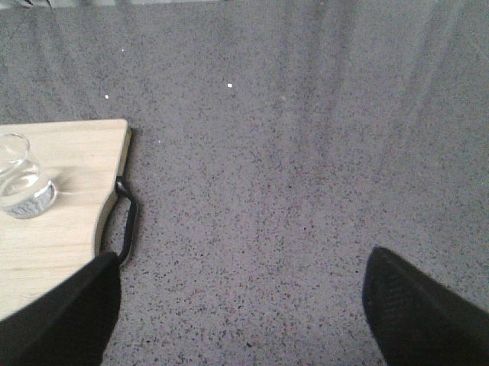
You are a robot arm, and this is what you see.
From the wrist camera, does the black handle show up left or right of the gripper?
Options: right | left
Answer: left
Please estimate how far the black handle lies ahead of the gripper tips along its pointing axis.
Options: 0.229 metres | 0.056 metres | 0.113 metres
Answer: 0.229 metres
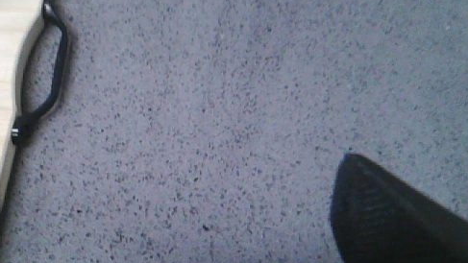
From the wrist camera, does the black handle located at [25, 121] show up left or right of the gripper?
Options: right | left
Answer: left
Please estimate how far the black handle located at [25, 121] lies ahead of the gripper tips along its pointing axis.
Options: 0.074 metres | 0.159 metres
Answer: 0.159 metres
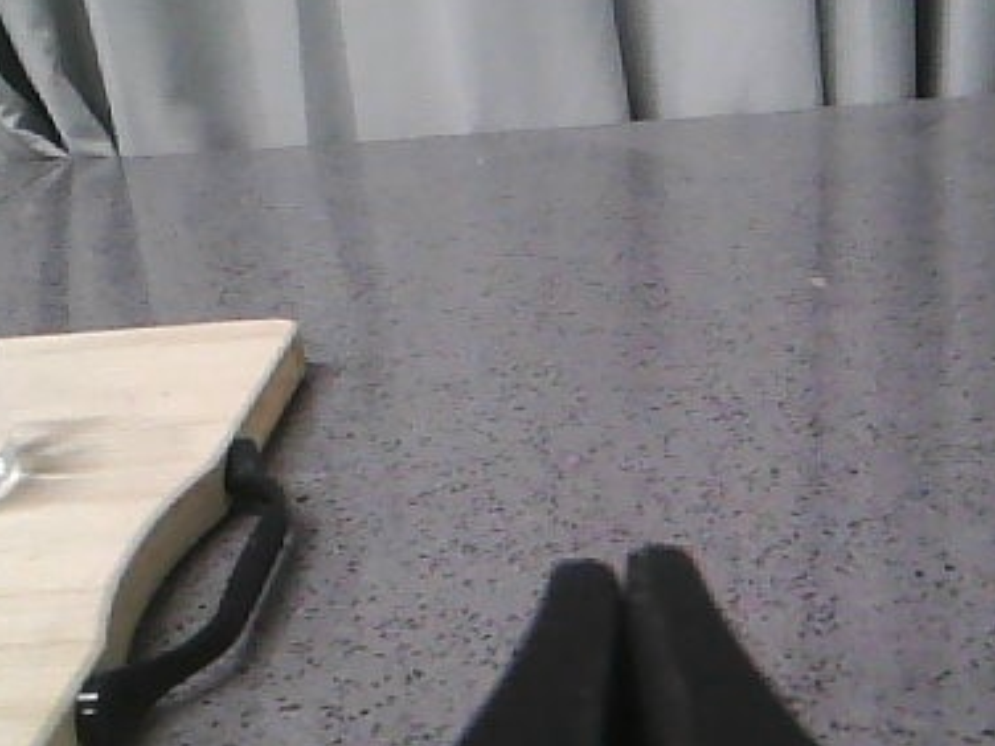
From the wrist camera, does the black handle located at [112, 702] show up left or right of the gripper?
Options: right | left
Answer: left
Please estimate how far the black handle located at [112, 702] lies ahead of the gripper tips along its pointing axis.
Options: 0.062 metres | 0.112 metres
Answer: 0.112 metres
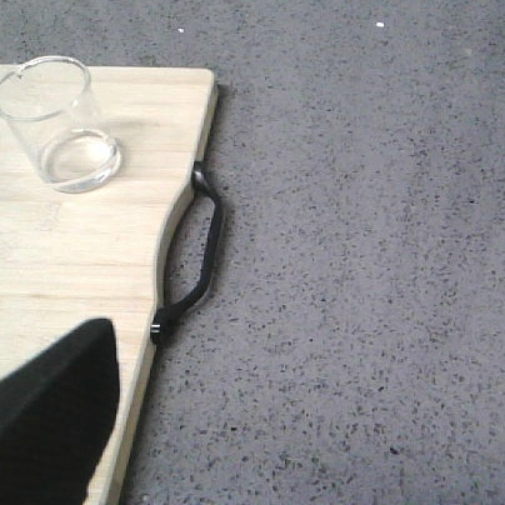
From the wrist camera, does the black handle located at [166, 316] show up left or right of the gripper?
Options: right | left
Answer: left
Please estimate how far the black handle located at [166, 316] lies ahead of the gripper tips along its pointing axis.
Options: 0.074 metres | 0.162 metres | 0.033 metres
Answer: 0.162 metres
